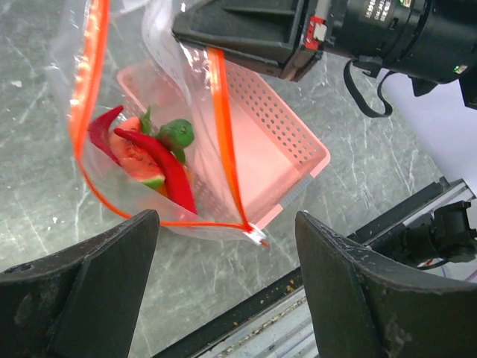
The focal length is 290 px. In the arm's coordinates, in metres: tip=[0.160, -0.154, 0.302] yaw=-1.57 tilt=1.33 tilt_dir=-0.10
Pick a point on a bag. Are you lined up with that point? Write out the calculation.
Bag: pixel (98, 42)
Going straight down, the gripper lands at: (161, 280)
Gap right in the picture: about -0.085 m
Gap up in the picture: about 0.091 m
Picture right, in the arm's axes = (cos(yaw), sin(yaw)) = (cos(-1.57), sin(-1.57)) = (0.001, -1.000)
Picture up, in the arm's axes = (-sin(yaw), cos(yaw)) = (1.000, 0.001)
Move = gap right * picture right + gap up * picture up = -0.085 * (0.001, -1.000) + 0.091 * (1.000, 0.001) = (0.091, 0.085) m
Goal = tip + move = (0.160, -0.154) + (0.091, 0.085) = (0.251, -0.069) m
Length of the move = sqrt(0.091^2 + 0.085^2) = 0.125 m
Lined up (within 0.02 m)? 0.125 >= 0.02, so no
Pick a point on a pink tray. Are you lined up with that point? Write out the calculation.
Pink tray: pixel (280, 156)
Going straight down, the gripper lands at: (161, 280)
Gap right in the picture: about 0.190 m
Gap up in the picture: about 0.230 m
Picture right, in the arm's axes = (cos(yaw), sin(yaw)) = (cos(-1.57), sin(-1.57)) = (0.001, -1.000)
Picture up, in the arm's axes = (-sin(yaw), cos(yaw)) = (1.000, 0.001)
Move = gap right * picture right + gap up * picture up = 0.190 * (0.001, -1.000) + 0.230 * (1.000, 0.001) = (0.230, -0.190) m
Goal = tip + move = (0.160, -0.154) + (0.230, -0.190) = (0.390, -0.344) m
Length of the move = sqrt(0.230^2 + (-0.190)^2) = 0.298 m
Lined up (within 0.02 m)? 0.298 >= 0.02, so no
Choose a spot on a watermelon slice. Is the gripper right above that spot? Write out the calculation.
Watermelon slice: pixel (135, 159)
Going straight down, the gripper lands at: (161, 280)
Gap right in the picture: about -0.058 m
Gap up in the picture: about 0.104 m
Picture right, in the arm's axes = (cos(yaw), sin(yaw)) = (cos(-1.57), sin(-1.57)) = (0.001, -1.000)
Picture up, in the arm's axes = (-sin(yaw), cos(yaw)) = (1.000, 0.001)
Move = gap right * picture right + gap up * picture up = -0.058 * (0.001, -1.000) + 0.104 * (1.000, 0.001) = (0.104, 0.058) m
Goal = tip + move = (0.160, -0.154) + (0.104, 0.058) = (0.264, -0.096) m
Length of the move = sqrt(0.104^2 + 0.058^2) = 0.119 m
Lined up (within 0.02 m)? 0.119 >= 0.02, so no
